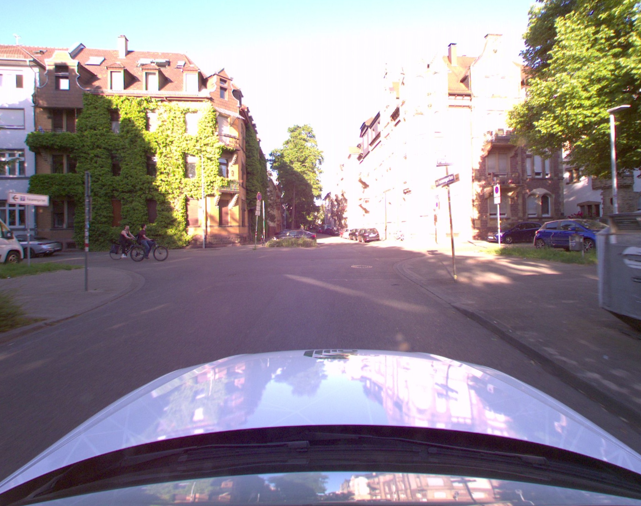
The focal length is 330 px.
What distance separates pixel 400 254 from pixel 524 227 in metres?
14.1

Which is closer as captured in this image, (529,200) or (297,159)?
(529,200)

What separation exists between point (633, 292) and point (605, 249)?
61cm

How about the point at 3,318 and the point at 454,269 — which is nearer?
the point at 3,318

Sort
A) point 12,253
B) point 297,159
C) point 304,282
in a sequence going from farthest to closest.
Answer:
1. point 297,159
2. point 12,253
3. point 304,282

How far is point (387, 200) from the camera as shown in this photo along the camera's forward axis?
35407 mm

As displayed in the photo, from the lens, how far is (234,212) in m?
27.0

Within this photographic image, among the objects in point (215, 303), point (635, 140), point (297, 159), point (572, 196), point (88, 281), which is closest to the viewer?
point (215, 303)

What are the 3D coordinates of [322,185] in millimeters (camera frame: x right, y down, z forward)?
(297, -9914, 48135)

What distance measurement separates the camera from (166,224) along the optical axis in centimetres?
2506

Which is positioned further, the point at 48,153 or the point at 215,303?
the point at 48,153

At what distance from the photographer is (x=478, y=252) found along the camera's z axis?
16.3m

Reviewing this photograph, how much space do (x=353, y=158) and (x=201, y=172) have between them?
129 ft

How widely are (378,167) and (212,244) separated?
76.3 ft

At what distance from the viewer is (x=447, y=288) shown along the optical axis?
7.77 metres

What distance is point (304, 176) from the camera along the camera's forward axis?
164ft

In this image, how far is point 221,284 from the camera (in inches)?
351

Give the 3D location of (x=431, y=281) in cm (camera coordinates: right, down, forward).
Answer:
(293, 72, 877)

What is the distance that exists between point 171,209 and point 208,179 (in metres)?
3.53

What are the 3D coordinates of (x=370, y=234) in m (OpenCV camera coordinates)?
(4.95, -1.86, 32.69)

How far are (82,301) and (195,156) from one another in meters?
19.9

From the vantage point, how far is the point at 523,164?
27875 millimetres

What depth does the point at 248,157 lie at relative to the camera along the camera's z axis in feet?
102
